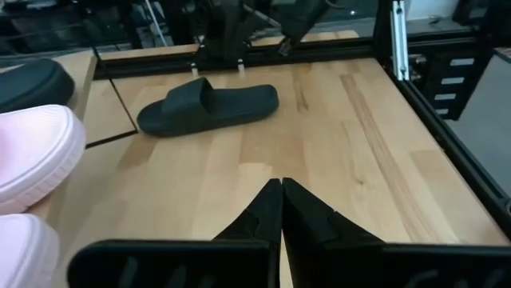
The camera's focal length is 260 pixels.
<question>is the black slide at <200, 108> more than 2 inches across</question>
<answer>yes</answer>
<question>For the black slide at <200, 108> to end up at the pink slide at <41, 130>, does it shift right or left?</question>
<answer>left</answer>
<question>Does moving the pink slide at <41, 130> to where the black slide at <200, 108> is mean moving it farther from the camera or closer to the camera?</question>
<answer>farther</answer>
